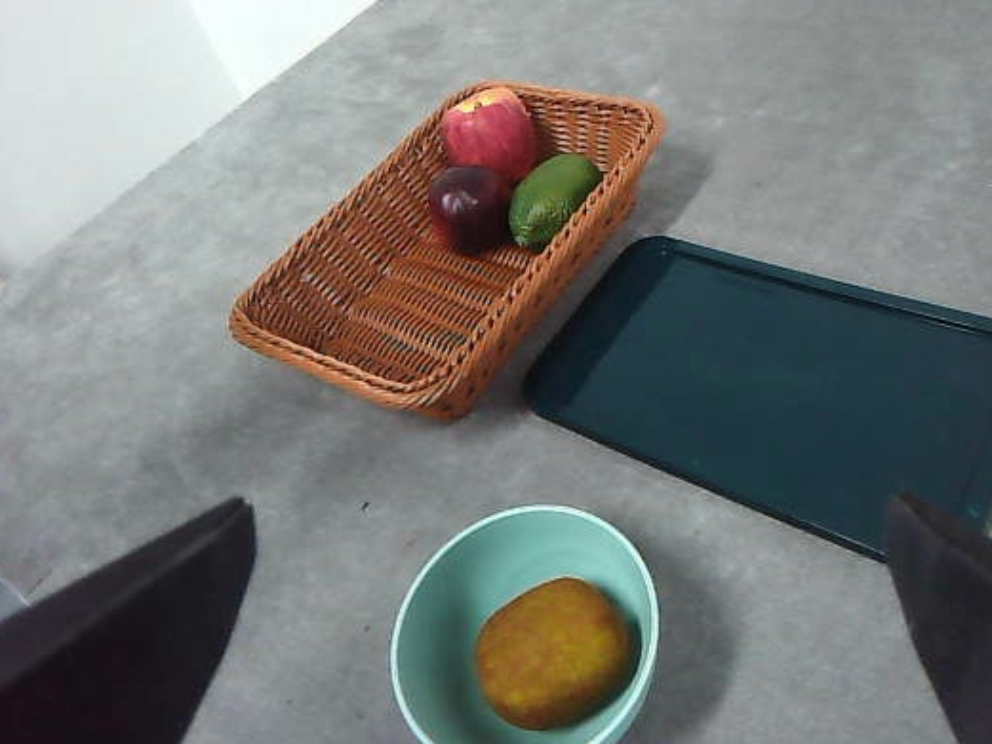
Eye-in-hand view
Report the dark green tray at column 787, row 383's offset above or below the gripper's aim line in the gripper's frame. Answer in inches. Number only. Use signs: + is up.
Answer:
-6
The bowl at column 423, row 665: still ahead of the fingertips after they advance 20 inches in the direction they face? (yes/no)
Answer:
No.
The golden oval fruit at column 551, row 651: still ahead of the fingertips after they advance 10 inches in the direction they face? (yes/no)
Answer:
No.
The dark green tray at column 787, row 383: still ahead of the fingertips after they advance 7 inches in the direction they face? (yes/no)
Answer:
Yes.
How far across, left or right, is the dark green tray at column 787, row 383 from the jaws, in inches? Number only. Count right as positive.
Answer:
5
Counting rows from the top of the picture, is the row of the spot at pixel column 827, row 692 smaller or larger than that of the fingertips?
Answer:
Larger.
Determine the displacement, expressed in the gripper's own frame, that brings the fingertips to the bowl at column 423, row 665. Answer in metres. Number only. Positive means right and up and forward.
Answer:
[-0.07, -0.22, 0.21]
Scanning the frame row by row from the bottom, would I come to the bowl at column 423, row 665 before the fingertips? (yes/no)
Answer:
Yes.
